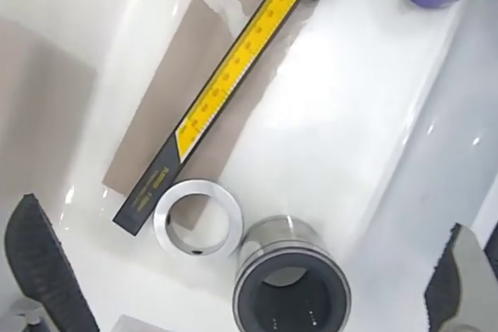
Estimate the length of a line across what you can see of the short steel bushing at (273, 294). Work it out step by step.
Real size: about 4.9 cm
Edges: (235, 320), (330, 258)
Apparent size = sqrt((330 - 235)^2 + (320 - 258)^2) = 113 px
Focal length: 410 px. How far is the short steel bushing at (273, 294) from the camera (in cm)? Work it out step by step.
Distance from the camera = focal length * real size / apparent size = 410 * 4.9 / 113 = 17.8 cm
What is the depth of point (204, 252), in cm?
23.3
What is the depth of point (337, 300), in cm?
17.5
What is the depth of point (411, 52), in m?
0.225
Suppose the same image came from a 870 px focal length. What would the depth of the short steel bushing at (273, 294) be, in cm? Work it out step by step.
Distance from the camera = focal length * real size / apparent size = 870 * 4.9 / 113 = 37.7 cm
